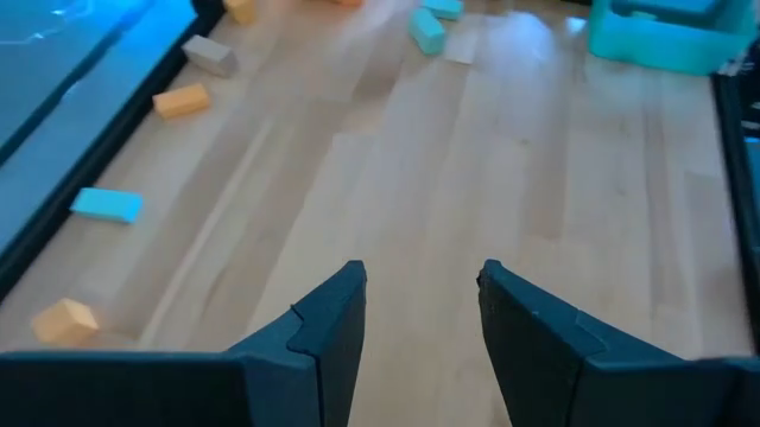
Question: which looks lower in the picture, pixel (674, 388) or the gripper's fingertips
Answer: Pixel (674, 388).

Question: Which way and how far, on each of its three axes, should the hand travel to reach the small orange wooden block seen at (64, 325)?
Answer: Left 291 millimeters / down 147 millimeters / forward 184 millimeters.

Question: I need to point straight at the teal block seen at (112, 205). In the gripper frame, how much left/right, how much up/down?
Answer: Left 304 millimeters / down 73 millimeters.

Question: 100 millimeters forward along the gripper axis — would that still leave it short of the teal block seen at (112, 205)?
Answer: Yes.

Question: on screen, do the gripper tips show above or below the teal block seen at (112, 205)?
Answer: Below.

